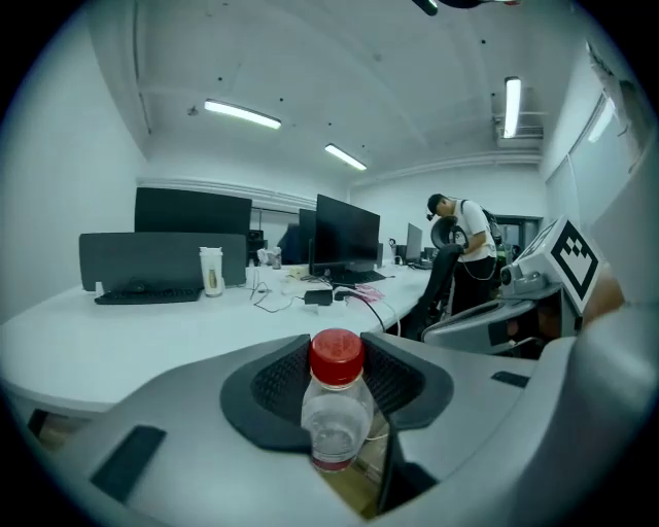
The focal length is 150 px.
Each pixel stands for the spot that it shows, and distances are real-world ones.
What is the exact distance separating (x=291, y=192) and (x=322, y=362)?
4.011m

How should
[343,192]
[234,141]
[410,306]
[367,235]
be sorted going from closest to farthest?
[410,306] → [367,235] → [234,141] → [343,192]

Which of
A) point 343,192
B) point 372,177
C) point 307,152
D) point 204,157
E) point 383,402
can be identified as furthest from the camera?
point 343,192

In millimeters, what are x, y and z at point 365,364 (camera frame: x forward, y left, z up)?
(98, -24, -74)

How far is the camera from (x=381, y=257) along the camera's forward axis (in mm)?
1504

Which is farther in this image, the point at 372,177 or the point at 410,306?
the point at 372,177

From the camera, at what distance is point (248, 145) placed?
2.719m

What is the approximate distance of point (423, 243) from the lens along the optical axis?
3.330 metres

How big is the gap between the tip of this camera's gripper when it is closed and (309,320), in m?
0.355

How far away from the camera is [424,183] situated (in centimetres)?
326.2

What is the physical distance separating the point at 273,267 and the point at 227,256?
623mm

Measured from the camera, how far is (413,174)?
344.4 centimetres

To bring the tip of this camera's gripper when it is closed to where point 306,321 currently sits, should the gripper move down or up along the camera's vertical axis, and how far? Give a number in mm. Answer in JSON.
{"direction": "down", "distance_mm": 121}

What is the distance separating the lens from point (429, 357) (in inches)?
2.54

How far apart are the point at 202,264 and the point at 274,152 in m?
3.805

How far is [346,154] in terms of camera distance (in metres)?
2.835

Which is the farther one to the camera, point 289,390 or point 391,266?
point 391,266

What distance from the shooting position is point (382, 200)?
4087mm

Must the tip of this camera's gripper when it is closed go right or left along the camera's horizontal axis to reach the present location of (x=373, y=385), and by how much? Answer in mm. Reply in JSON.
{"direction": "right", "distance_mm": 21}

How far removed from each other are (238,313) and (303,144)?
13.421ft

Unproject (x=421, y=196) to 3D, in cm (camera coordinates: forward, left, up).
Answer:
(333.8, -220.1, 160.8)

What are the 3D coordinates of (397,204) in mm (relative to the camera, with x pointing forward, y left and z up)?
(3772, -1739, 1508)

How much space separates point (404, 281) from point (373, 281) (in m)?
0.225

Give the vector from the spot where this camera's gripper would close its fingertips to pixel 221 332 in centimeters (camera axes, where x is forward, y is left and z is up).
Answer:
(20.5, 27.7, -12.2)

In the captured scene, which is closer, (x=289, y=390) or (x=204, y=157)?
(x=289, y=390)

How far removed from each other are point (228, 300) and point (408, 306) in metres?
0.707

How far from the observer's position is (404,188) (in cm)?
363.9
